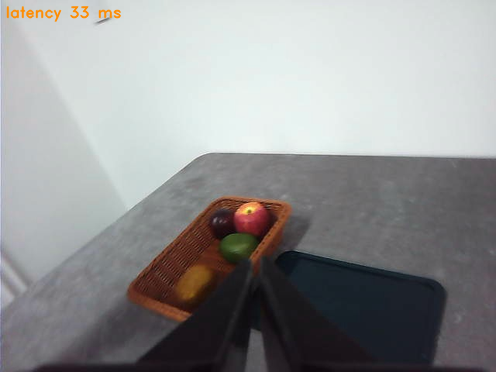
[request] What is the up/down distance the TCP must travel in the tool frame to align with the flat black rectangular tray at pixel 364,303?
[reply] 269 millimeters down
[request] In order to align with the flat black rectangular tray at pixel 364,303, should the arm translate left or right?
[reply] Right
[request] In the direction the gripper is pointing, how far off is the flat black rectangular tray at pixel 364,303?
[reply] ~304 millimeters
